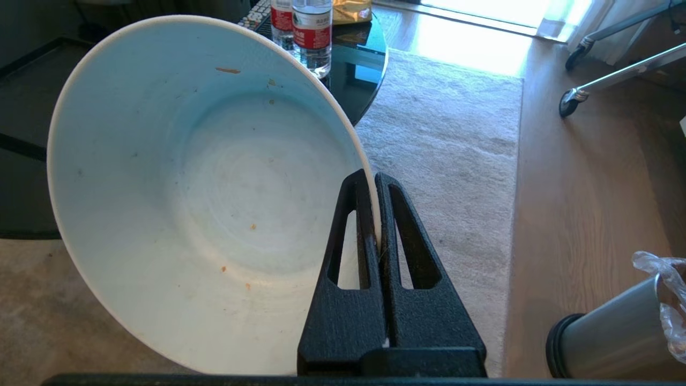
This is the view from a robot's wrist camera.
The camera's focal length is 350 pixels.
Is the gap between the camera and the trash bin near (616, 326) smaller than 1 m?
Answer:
yes
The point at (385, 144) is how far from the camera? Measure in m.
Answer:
1.14 m
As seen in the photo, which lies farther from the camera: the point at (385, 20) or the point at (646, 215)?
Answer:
the point at (385, 20)
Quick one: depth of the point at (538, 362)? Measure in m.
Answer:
0.75 m
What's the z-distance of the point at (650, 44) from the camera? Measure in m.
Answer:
1.42 m
